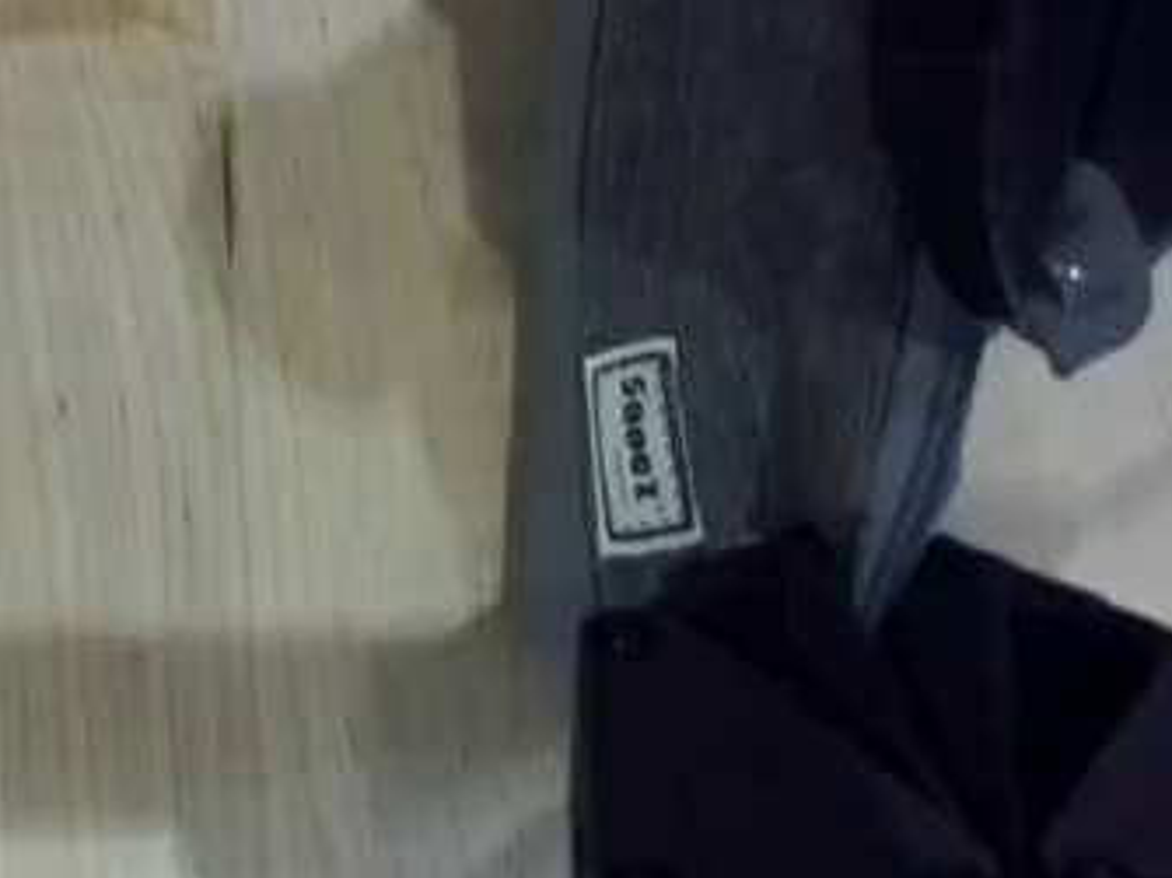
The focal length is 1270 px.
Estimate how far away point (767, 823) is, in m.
0.133
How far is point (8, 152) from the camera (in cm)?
25.4
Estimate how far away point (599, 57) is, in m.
0.227
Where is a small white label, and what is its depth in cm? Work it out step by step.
Location: (638, 445)
Edge pixels: (634, 345), (652, 554)
Size in pixels = sqrt((652 - 634)^2 + (554 - 345)^2) = 210 px
Physical size ≈ 3.5 cm
Depth = focal length * physical size / size in pixels = 1270 * 3.5 / 210 = 21.2 cm
